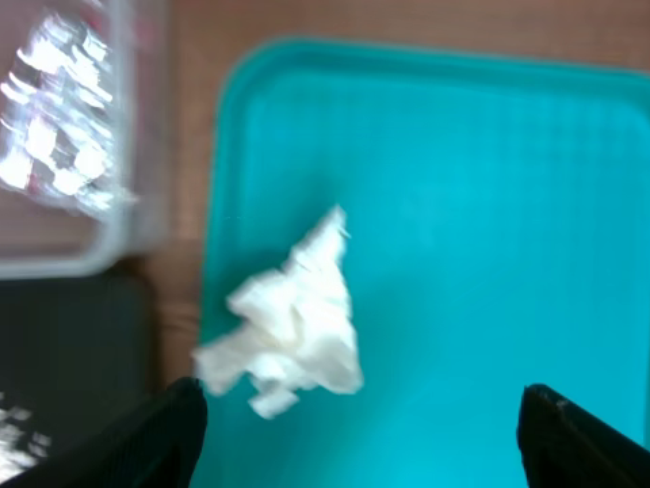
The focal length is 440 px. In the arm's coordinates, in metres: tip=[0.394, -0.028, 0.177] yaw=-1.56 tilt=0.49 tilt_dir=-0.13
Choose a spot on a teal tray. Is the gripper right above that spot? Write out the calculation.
Teal tray: at (507, 168)
Going straight down, the gripper lands at: (340, 312)
Gap right in the picture ≈ 0.108 m
Gap up in the picture ≈ 0.090 m
Picture right, in the arm's axes = (cos(yaw), sin(yaw)) = (cos(-1.56), sin(-1.56)) = (0.011, -1.000)
Picture up, in the arm's axes = (-sin(yaw), cos(yaw)) = (1.000, 0.011)
Move = gap right × picture right + gap up × picture up = 0.108 × (0.011, -1.000) + 0.090 × (1.000, 0.011) = (0.091, -0.107) m
Goal = tip + move = (0.394, -0.028) + (0.091, -0.107) = (0.485, -0.135) m
Distance to move = √(0.091² + (-0.107)²) = 0.140 m
Lined up (within 0.02 m)? 0.140 ≥ 0.02, so no
